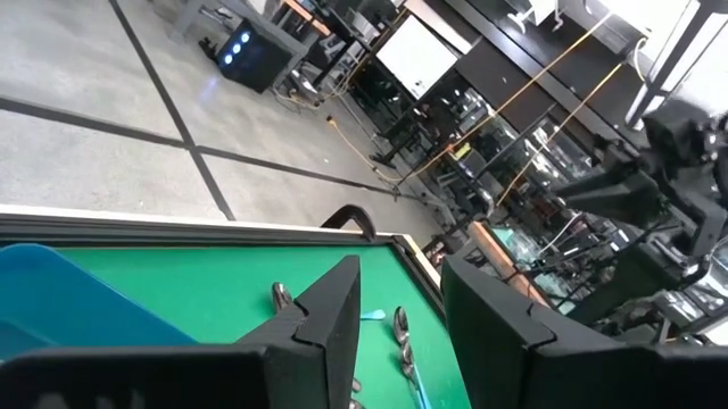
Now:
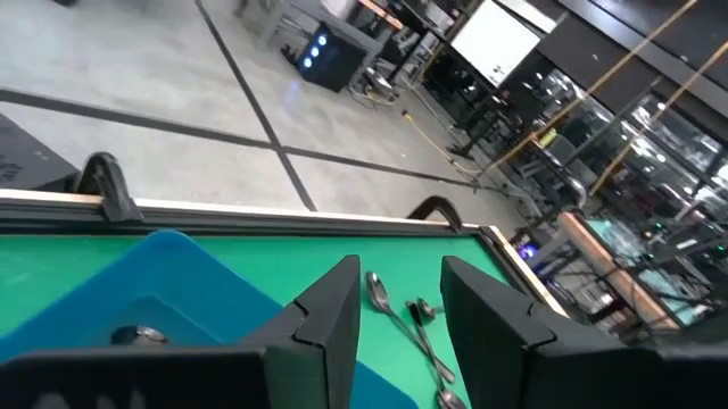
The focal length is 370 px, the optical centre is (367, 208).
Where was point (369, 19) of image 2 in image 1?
[295, 22]
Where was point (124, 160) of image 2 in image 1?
out of view
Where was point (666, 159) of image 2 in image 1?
[558, 175]
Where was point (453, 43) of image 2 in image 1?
[378, 54]
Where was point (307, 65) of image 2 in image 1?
[227, 61]
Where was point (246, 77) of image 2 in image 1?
[157, 68]
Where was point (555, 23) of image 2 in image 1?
[471, 46]
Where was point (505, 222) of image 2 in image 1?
[423, 229]
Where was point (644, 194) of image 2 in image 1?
[542, 205]
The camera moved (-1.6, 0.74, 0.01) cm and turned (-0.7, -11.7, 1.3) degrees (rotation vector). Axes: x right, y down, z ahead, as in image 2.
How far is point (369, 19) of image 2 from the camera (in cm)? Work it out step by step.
Same point in image 1: (295, 22)
Lens distortion: small
Without the rotation = (295, 22) rotated by (0.7, 11.7, -1.3) degrees = (367, 21)
Shift in x = 367 - 369 = -2 px, too small to triangulate
Depth: about 329.3 cm
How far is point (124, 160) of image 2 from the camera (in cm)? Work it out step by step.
Same point in image 1: out of view, so can't triangulate
Depth: about 139.2 cm
